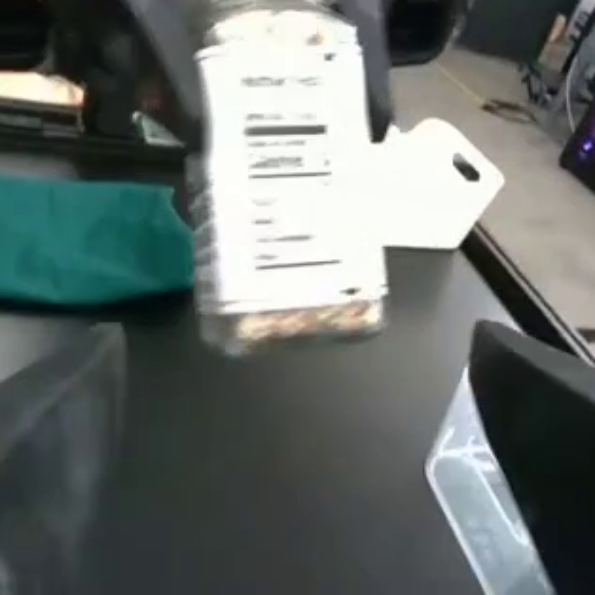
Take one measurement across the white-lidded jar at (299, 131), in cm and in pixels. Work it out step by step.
Actual span ≈ 4.0 cm
Endpoints: (206, 141), (368, 124)
Span in the image = √((368 - 206)² + (141 - 124)²) = 163 px
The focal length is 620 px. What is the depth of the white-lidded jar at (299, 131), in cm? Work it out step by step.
Depth = focal length × actual span / span in the image = 620 × 4.0 / 163 = 15.2 cm
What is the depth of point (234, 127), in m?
0.14
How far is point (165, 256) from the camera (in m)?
0.47
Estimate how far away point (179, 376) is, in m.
0.41
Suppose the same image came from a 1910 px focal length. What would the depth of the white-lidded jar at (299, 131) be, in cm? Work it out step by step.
Depth = focal length × actual span / span in the image = 1910 × 4.0 / 163 = 46.9 cm
